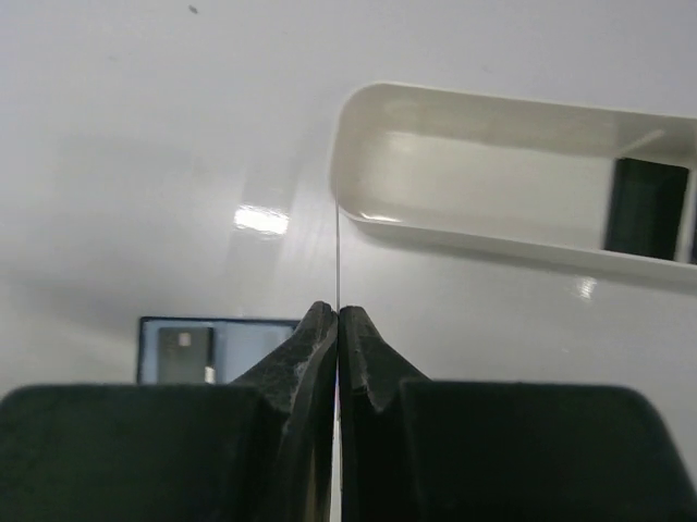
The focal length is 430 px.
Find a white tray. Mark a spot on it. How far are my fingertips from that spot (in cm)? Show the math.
Where the fingertips would meet: pixel (341, 314), depth ≈ 14.9 cm
White tray: pixel (441, 168), depth ≈ 37.3 cm
Ahead = object depth - fingertip depth = 37.3 - 14.9 = 22.4 cm
Right of the fingertips ≈ 8.3 cm
Down from the fingertips ≈ -10.0 cm
Straight-line distance = √(ahead² + right² + down²) = √(22.4² + 8.3² + (-10.0)²) = 25.9 cm
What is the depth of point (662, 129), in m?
0.31
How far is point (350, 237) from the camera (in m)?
0.38
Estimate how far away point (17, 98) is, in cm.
40.0
